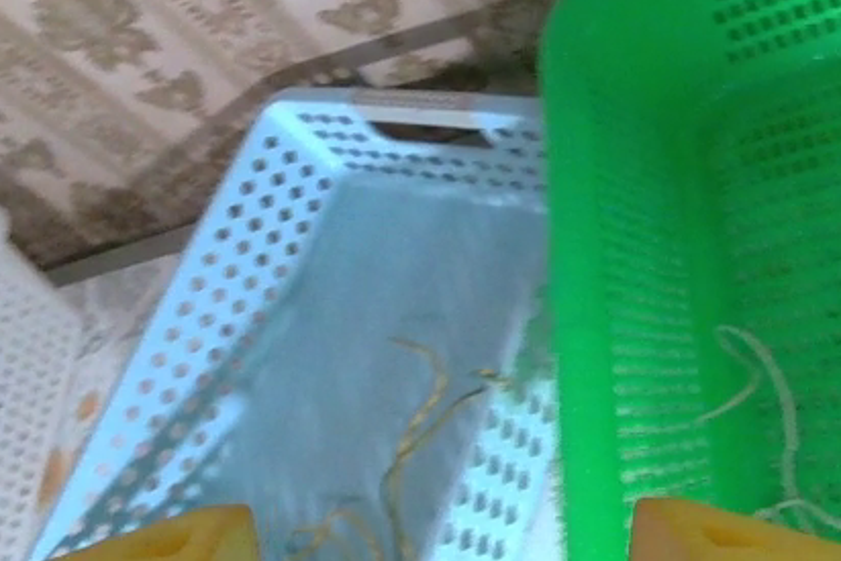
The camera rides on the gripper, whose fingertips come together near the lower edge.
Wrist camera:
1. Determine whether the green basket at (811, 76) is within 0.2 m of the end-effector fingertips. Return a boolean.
False
